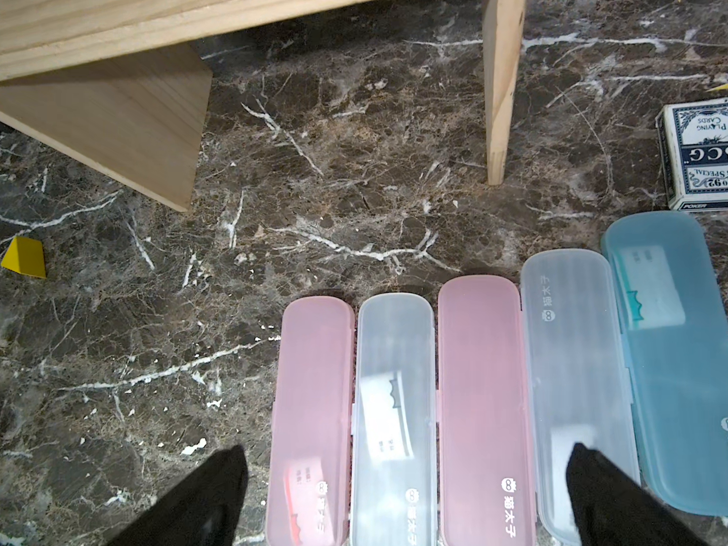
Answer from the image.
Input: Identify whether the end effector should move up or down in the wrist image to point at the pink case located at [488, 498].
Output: Camera frame says down.
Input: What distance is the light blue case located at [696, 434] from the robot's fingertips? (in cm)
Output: The light blue case located at [696, 434] is 27.7 cm away.
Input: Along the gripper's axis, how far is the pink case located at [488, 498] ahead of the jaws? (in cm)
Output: That'd be 10.4 cm.
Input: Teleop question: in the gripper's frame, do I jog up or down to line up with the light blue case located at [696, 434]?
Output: For pointing at the light blue case located at [696, 434], the required vertical shift in the tool frame is down.
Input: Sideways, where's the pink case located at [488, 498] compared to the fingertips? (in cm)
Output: Roughly 6.8 cm right.
